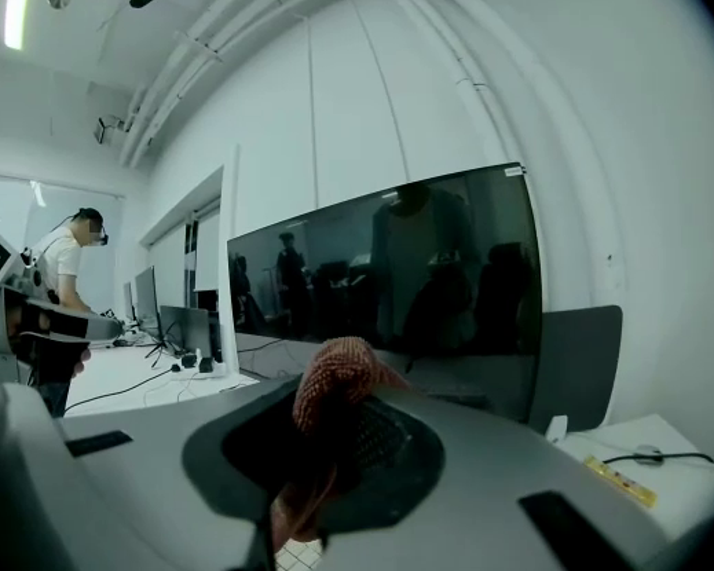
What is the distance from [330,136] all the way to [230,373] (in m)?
0.968

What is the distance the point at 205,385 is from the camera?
22.34 inches

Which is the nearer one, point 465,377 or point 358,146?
point 465,377

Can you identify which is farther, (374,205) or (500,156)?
(500,156)

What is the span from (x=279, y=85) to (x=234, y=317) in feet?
3.691

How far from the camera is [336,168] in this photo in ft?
2.045

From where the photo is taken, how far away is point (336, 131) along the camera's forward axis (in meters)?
0.623

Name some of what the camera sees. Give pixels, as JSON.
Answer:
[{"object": "red cloth", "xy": [334, 379]}, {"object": "person", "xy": [62, 277]}]

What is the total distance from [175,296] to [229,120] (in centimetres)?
147.9

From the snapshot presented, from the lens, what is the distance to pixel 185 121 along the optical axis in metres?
1.273

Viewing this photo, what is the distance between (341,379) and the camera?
8.0 centimetres

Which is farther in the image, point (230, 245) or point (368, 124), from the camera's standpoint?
point (368, 124)

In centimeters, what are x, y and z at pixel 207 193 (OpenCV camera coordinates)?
(-97.1, -60.8, 107.6)

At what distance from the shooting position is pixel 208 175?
0.921 metres

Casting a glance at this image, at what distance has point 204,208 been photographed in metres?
1.220

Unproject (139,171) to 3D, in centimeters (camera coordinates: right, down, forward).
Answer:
(-267.1, -142.8, 153.6)

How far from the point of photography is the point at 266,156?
29.84 inches

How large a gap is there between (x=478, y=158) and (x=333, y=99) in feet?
1.881
